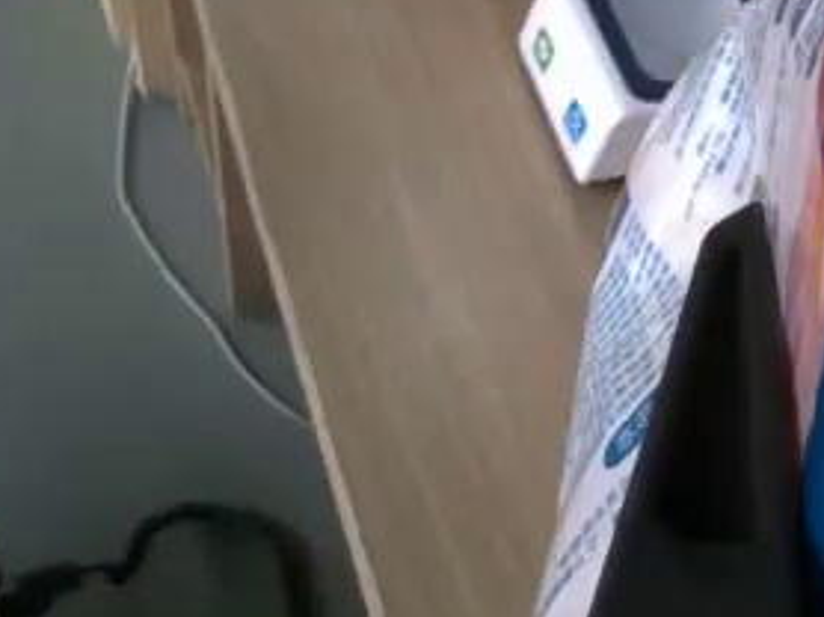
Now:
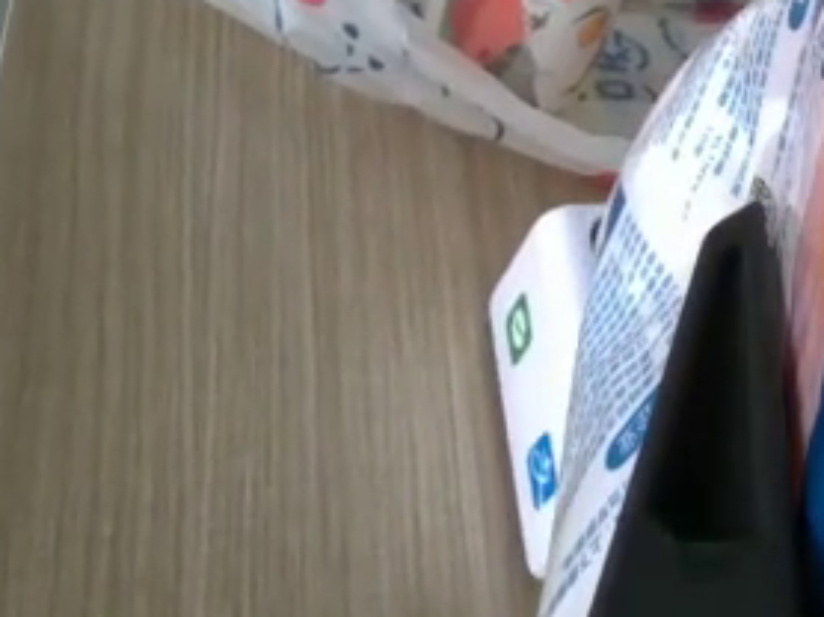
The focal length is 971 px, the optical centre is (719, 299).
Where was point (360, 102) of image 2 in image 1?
out of view
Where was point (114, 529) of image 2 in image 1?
[352, 178]
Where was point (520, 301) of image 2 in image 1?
[541, 31]
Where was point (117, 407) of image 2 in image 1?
[330, 120]
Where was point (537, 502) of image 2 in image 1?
[575, 144]
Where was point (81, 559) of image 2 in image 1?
[342, 193]
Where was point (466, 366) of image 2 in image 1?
[512, 84]
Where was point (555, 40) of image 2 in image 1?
out of view
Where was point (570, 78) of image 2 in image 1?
out of view
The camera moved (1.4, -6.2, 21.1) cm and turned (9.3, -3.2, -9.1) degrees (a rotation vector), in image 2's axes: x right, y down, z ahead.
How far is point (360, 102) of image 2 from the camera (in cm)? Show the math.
In image 1: out of view, so can't triangulate
Depth: about 34.3 cm
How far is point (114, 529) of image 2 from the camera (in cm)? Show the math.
In image 1: (352, 178)
Lens distortion: too large to triangulate
Depth: about 23.5 cm
